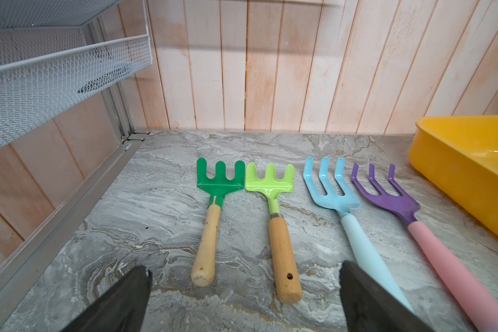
> Quick one: lateral offset from the jaws to the purple fork at column 464, row 288?
[1] right by 20cm [2] left by 20cm
1
> the depth at the wooden handle at column 288, row 288?
[1] 53cm [2] 93cm [3] 31cm [4] 18cm
4
> Lateral shift needed to align the end effector with the wooden handle at column 288, row 288?
[1] right by 4cm [2] left by 4cm
1
> Along the tool's pointing axis, how far past the tip is the small green hand rake at column 271, row 186?
[1] 18cm [2] 12cm [3] 5cm [4] 7cm
1
> Sideways, where's the small green hand rake at column 271, row 186 compared to the fingertips?
[1] right by 4cm [2] left by 4cm
1
> Based on the wrist camera, what up or down move of the end effector aligns it with the purple fork at column 464, row 288?
[1] up by 9cm [2] down by 9cm
2
